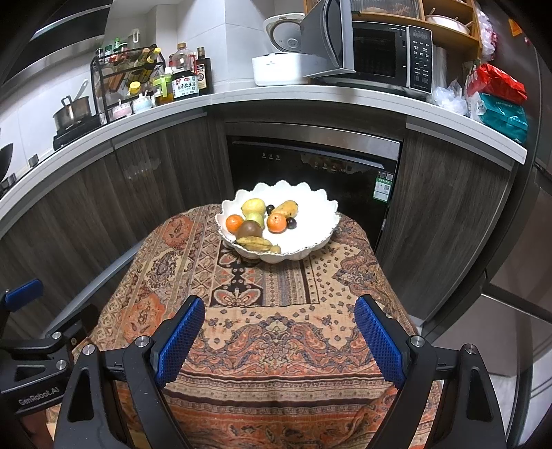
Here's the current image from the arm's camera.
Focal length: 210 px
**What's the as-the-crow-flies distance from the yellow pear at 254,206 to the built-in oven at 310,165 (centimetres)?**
Estimated: 22.0 centimetres.

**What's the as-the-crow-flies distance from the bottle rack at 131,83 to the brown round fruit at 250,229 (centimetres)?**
Estimated: 85.9 centimetres.

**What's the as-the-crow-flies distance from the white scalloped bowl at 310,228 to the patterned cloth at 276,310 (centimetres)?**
Estimated: 23.2 centimetres.

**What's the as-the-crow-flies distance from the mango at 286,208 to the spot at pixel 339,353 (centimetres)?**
Estimated: 36.3 centimetres.

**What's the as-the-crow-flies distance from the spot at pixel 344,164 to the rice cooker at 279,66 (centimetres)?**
Estimated: 52.8 centimetres.

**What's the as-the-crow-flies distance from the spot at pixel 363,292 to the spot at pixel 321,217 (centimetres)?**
Estimated: 21.7 centimetres.

